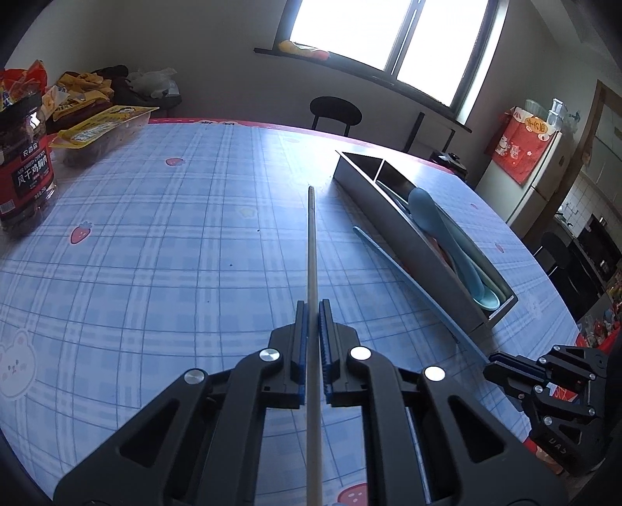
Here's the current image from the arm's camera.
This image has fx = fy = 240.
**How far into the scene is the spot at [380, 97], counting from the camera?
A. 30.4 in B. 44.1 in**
B

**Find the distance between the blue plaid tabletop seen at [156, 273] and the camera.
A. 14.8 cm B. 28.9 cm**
A

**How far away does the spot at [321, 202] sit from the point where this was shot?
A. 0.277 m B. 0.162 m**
A

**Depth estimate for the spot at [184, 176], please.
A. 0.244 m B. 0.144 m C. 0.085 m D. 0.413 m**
A

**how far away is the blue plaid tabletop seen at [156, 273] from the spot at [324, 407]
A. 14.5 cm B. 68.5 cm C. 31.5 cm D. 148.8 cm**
A

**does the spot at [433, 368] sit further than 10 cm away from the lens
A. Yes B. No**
B

